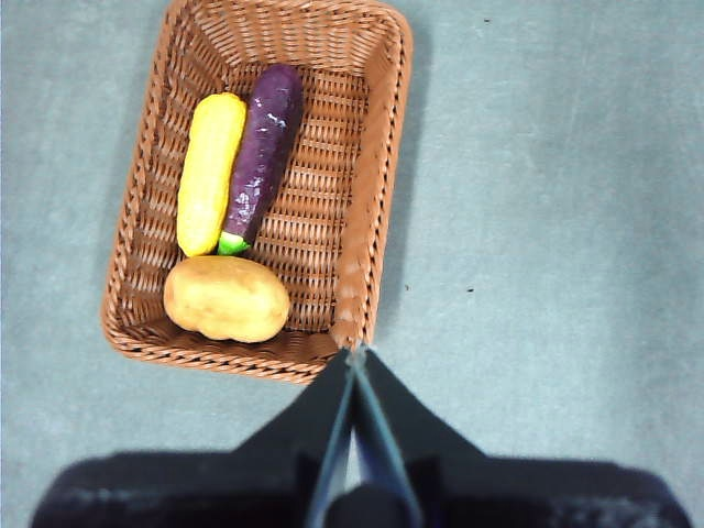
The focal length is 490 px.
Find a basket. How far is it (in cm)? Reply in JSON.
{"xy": [321, 239], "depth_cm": 41.6}
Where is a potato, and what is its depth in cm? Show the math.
Pixel: (226, 297)
Edge pixels: (164, 292), (290, 304)
Size in the image = √((290 − 164)² + (304 − 292)²) = 127 px
Real size ≈ 9.0 cm
Distance from the camera = focal length × real size ÷ size in the image = 490 × 9.0 ÷ 127 = 34.7 cm
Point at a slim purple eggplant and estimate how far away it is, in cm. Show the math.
Pixel: (275, 110)
Edge pixels: (242, 250), (285, 65)
Size in the image = √((285 − 242)² + (250 − 65)²) = 190 px
Real size ≈ 15.1 cm
Distance from the camera = focal length × real size ÷ size in the image = 490 × 15.1 ÷ 190 = 38.9 cm
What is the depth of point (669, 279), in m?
0.418
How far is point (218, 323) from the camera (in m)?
0.354
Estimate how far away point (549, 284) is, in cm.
41.9
